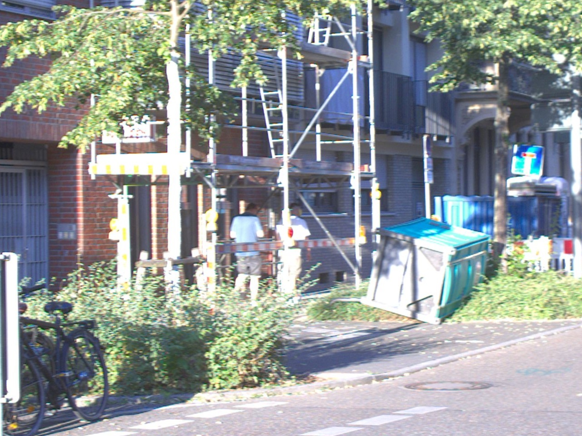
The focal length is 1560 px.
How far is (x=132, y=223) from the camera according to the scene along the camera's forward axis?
23.2 m

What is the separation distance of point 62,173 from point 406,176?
1330cm

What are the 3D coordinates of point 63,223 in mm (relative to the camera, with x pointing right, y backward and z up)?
(-3466, -23721, -88)

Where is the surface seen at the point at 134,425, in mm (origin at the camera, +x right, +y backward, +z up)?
(-1183, -11805, -1562)

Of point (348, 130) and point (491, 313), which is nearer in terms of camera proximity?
point (491, 313)

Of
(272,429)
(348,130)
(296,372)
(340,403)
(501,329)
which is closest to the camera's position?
(272,429)

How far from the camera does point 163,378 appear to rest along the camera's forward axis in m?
13.4

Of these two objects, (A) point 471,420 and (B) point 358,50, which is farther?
(B) point 358,50

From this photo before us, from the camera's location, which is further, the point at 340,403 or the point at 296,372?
the point at 296,372

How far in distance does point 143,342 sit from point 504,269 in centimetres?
1217

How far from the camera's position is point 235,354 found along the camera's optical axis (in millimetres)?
13546

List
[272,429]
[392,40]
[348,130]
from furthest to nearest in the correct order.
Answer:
[392,40]
[348,130]
[272,429]

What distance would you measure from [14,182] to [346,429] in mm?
14008

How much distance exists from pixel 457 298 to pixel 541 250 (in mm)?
7100

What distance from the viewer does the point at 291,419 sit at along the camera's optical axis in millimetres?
12029

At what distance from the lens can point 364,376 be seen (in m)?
15.0

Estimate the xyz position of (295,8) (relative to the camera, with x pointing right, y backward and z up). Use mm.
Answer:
(40, -14031, 1867)

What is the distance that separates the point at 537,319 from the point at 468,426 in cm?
1147

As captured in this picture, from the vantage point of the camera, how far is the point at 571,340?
19.6 meters

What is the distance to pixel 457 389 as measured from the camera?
547 inches

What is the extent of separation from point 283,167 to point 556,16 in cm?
528

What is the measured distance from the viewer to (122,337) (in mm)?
13394

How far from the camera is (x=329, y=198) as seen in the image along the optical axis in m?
32.1
